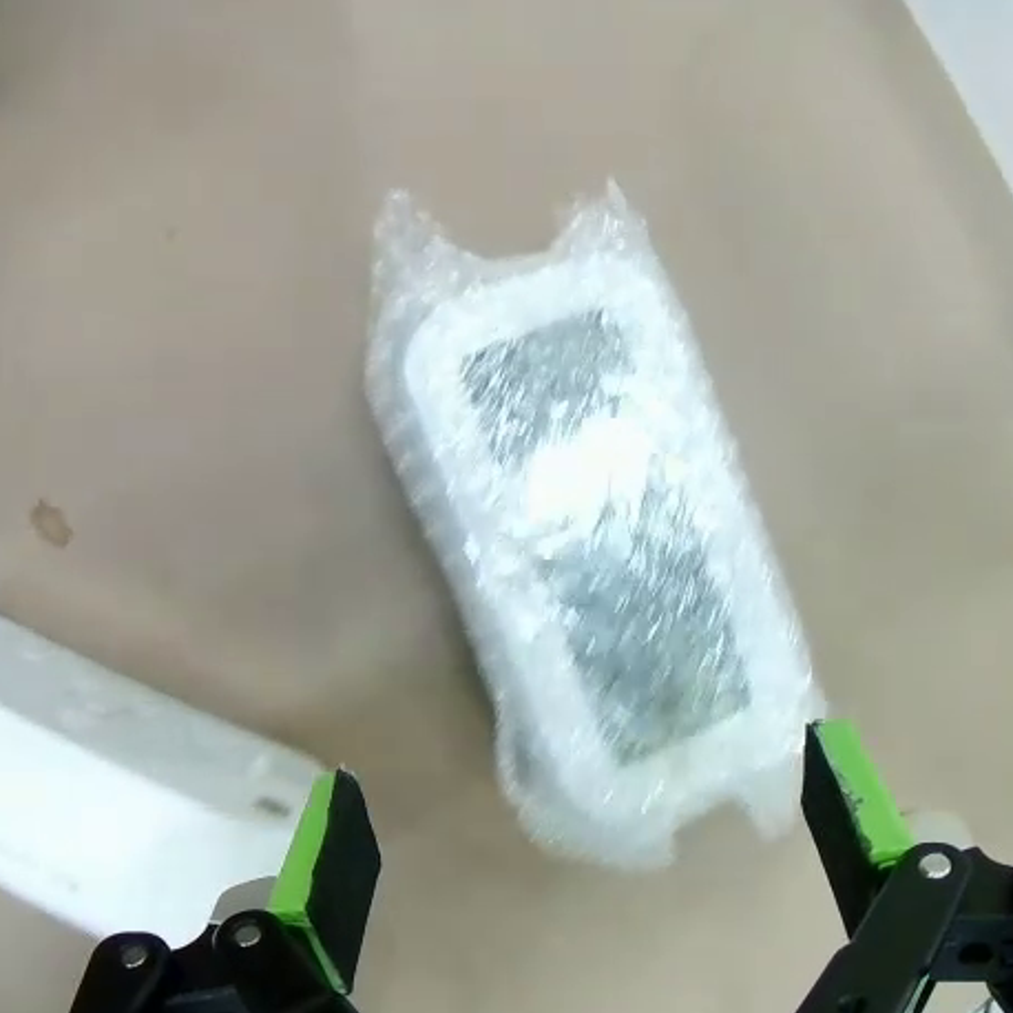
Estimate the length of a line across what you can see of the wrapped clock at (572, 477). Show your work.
Actual size ≈ 15.5 cm
Edges: (495, 256), (691, 820)
Apparent size = √((691 − 495)² + (820 − 256)²) = 597 px
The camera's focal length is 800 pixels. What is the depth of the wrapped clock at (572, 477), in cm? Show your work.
Depth = focal length × actual size ÷ apparent size = 800 × 15.5 ÷ 597 = 20.8 cm
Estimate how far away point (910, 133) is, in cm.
26.3
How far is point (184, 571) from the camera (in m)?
0.226
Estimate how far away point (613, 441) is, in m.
0.192
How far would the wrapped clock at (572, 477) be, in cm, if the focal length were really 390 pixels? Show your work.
Depth = focal length × actual size ÷ apparent size = 390 × 15.5 ÷ 597 = 10.1 cm
